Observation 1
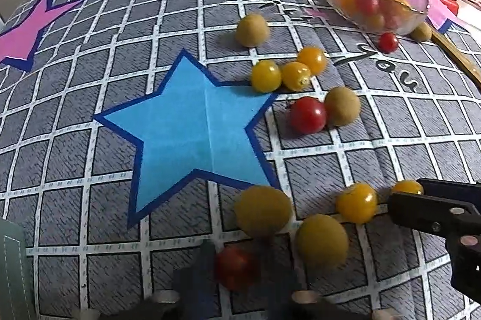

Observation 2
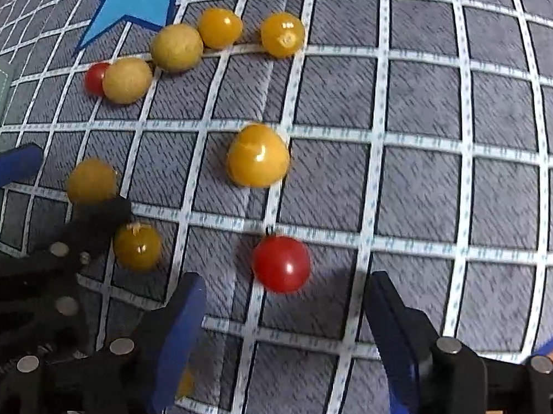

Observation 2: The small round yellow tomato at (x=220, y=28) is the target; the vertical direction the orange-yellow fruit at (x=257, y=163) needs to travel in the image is up.
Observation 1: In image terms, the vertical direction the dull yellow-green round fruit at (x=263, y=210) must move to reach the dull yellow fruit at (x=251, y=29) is up.
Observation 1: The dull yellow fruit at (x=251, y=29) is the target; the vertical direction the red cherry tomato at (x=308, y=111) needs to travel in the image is up.
